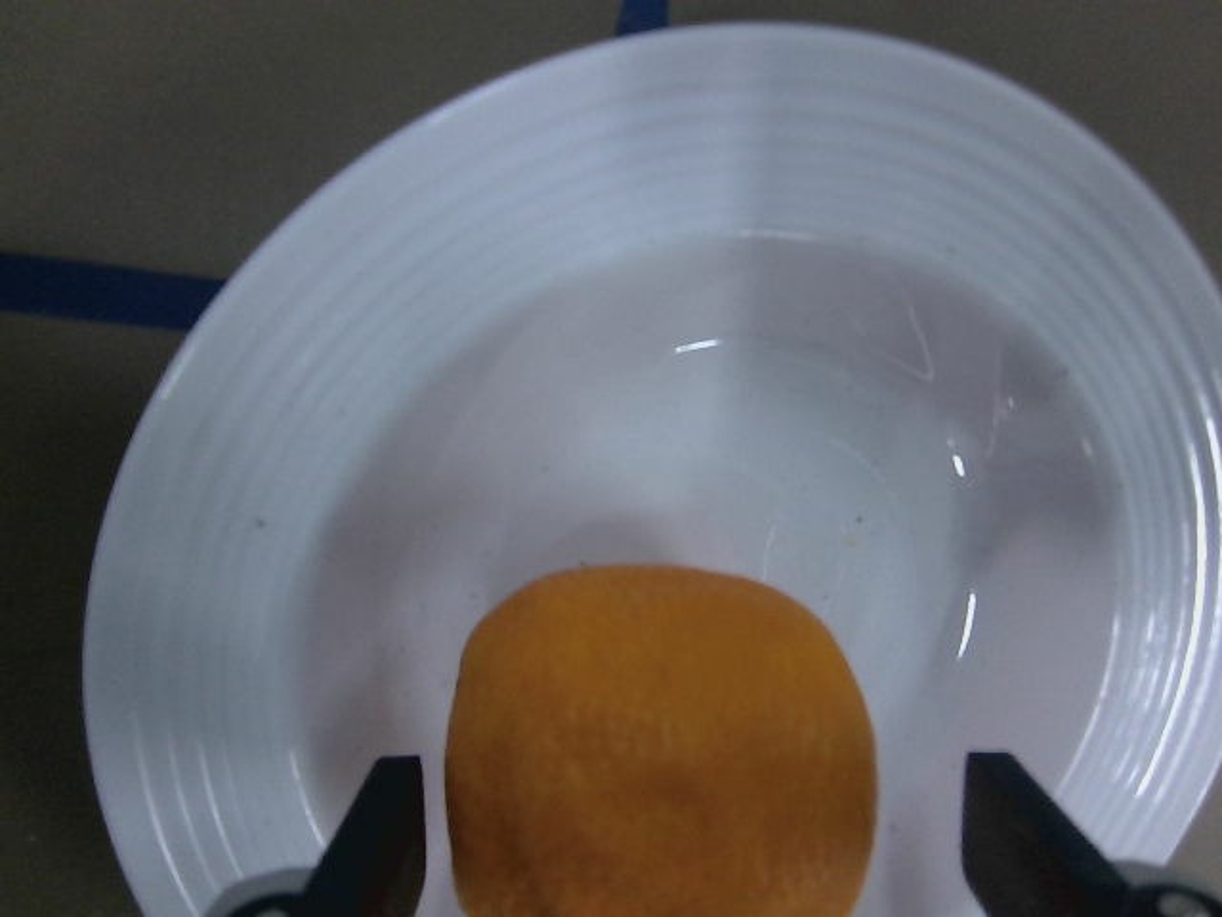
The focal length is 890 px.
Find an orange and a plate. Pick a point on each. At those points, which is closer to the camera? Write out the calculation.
Orange: pixel (659, 753), depth ≈ 13.3 cm
Plate: pixel (812, 316), depth ≈ 16.0 cm
Comparison: 13.3 < 16.0
Closer to the camera: orange
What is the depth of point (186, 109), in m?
0.149
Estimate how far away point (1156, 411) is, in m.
0.168
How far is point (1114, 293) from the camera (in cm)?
15.8
